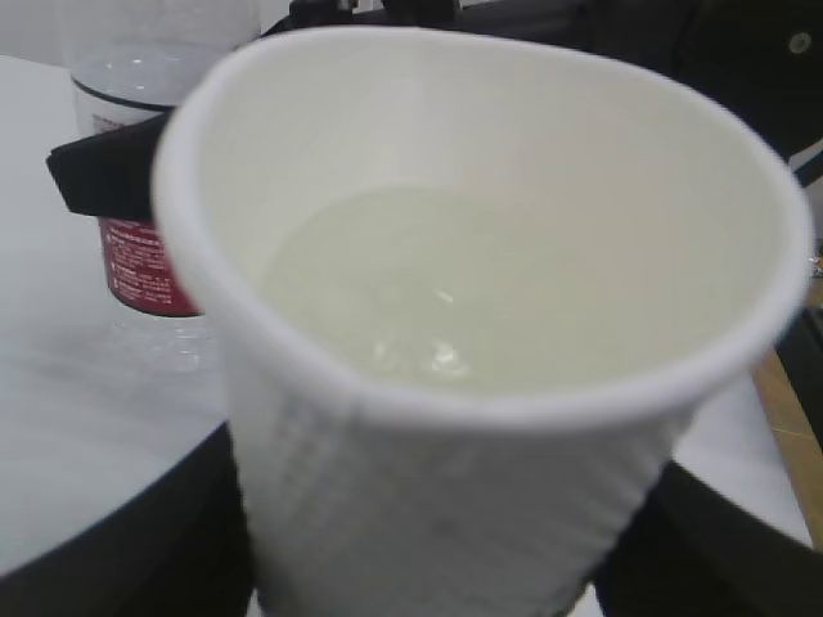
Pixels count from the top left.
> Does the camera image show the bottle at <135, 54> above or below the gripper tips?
In the camera image, the bottle at <135, 54> is above the gripper tips.
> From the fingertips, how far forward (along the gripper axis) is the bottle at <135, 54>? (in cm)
I'd say 10.2 cm.
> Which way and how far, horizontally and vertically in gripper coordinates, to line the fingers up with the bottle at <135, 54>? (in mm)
Shift 86 mm to the left and 69 mm up.
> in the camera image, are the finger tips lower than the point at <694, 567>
No.
